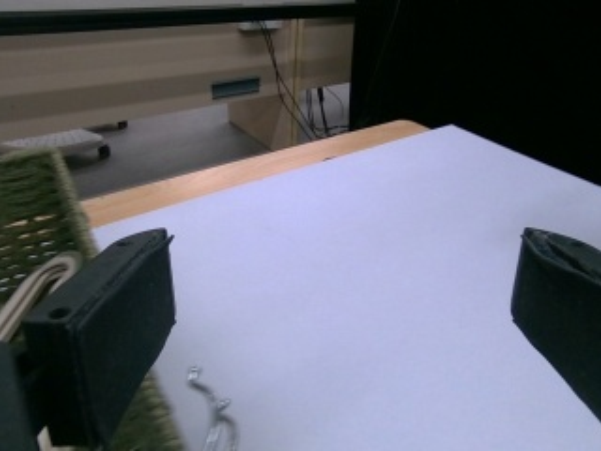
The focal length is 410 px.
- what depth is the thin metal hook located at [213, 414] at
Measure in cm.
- 26.5 centimeters
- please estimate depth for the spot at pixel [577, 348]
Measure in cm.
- 7.5 centimeters
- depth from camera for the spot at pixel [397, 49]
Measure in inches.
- 55.8 inches
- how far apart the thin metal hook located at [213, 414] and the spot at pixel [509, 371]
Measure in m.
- 0.219 meters
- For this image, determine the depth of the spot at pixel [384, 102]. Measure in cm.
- 153.8 centimeters
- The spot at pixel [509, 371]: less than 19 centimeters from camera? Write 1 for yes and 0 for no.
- 0
